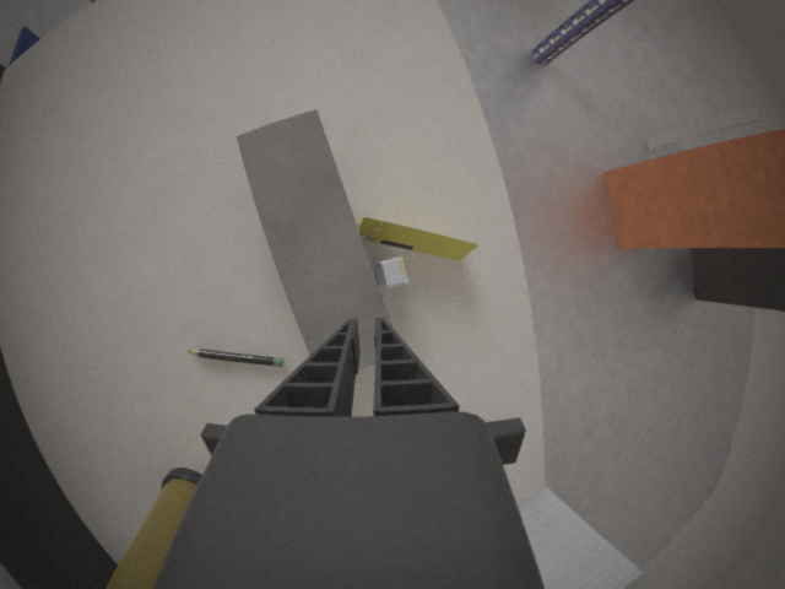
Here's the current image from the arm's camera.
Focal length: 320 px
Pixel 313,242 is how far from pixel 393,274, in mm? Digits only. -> 90
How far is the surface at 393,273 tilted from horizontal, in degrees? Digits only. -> 0
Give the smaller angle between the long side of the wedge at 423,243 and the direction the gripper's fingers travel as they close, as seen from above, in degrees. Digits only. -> 14
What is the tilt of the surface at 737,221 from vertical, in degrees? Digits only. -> 0
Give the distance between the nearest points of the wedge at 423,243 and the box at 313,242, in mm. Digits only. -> 6
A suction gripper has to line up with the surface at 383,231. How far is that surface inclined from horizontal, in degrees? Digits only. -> 70
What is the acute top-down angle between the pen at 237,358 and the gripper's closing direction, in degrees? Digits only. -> 9
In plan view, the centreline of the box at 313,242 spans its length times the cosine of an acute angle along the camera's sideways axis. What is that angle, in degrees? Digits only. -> 70
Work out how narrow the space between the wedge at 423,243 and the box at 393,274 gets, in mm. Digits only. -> 15
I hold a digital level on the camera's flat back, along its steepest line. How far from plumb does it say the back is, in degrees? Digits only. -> 77
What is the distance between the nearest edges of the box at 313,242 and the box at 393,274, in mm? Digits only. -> 13
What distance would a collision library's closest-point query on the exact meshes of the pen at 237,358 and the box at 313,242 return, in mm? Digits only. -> 43
